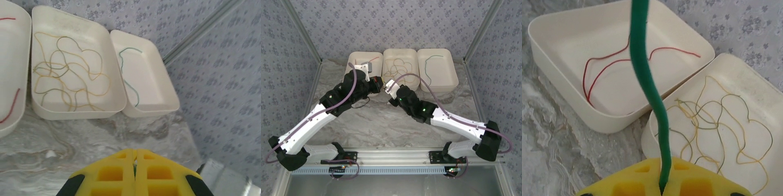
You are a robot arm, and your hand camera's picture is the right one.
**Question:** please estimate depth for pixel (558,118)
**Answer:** around 38.2 cm

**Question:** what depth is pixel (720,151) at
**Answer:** around 45.5 cm

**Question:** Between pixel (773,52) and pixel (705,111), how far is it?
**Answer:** around 21.2 cm

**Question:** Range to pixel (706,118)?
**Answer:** around 49.6 cm

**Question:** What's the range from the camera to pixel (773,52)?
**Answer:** around 50.6 cm

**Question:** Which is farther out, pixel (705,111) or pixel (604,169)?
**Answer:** pixel (705,111)

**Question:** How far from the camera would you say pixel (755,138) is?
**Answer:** around 51.1 cm

